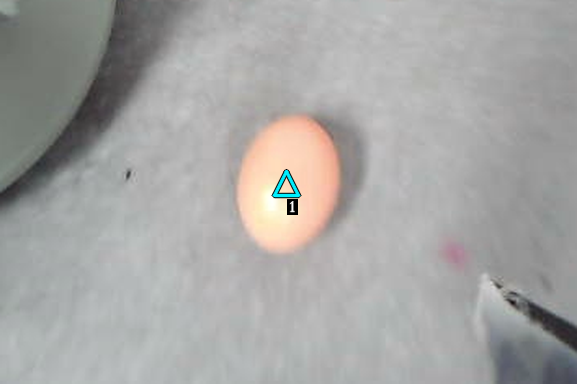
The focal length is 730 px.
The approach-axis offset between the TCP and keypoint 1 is 174 mm.
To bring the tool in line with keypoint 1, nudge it right.
